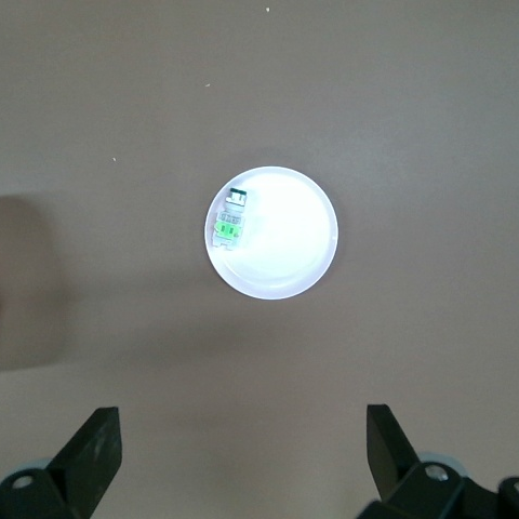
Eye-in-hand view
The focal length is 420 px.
Fingertips: closer than 800 mm to the plate seen at <273, 243>?
Yep.
